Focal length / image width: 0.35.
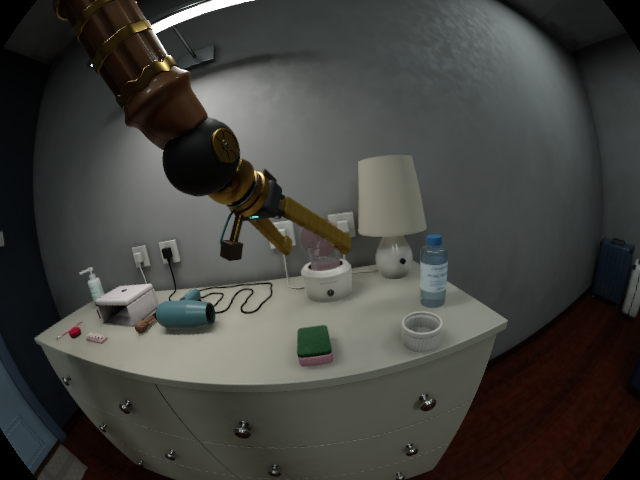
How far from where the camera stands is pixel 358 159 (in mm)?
699

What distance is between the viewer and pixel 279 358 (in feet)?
1.126

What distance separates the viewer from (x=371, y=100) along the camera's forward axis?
661 millimetres

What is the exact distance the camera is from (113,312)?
0.486 metres

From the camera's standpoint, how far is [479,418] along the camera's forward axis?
0.659 metres

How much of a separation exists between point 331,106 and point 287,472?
1136mm

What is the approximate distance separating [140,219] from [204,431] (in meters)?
0.760

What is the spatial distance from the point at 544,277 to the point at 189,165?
5.657ft

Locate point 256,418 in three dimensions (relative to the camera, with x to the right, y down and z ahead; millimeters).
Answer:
(-119, 334, 313)

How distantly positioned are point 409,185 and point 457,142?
440mm

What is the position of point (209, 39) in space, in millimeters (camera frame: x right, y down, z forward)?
(-442, -803, 558)

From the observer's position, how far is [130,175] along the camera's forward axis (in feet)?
2.089

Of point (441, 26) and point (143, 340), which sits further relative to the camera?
point (441, 26)

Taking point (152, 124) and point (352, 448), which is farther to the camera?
point (352, 448)

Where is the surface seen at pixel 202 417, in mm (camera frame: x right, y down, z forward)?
(-240, 363, 310)

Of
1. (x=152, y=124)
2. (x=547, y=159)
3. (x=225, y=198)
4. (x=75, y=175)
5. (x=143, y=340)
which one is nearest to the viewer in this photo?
(x=152, y=124)

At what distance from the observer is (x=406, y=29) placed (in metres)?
0.599

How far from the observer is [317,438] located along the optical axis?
0.336 meters

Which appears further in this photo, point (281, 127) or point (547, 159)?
point (547, 159)

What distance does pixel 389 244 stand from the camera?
1.975 ft

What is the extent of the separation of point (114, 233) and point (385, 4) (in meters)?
1.560

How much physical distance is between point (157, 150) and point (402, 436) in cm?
116.8

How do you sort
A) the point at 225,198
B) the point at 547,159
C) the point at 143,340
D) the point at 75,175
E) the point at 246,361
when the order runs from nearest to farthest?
1. the point at 225,198
2. the point at 246,361
3. the point at 143,340
4. the point at 75,175
5. the point at 547,159
